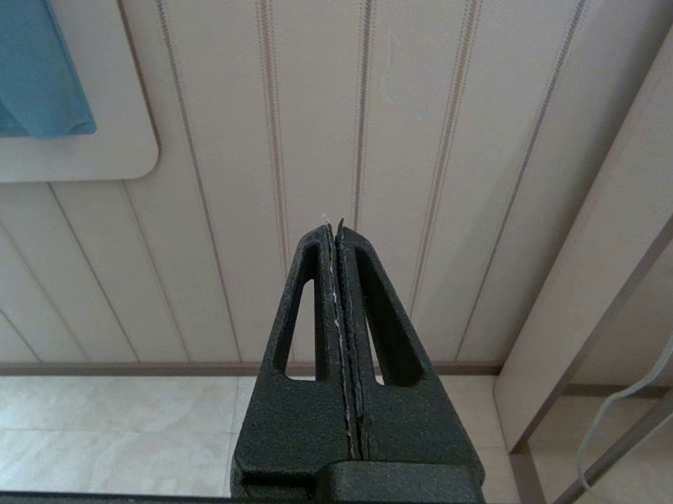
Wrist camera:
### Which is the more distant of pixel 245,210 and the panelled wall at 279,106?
pixel 245,210

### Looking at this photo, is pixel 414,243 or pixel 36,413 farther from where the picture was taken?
pixel 36,413

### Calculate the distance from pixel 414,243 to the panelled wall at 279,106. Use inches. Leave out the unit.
13.9

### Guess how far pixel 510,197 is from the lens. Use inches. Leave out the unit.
30.4

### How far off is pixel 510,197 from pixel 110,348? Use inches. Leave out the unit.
35.3

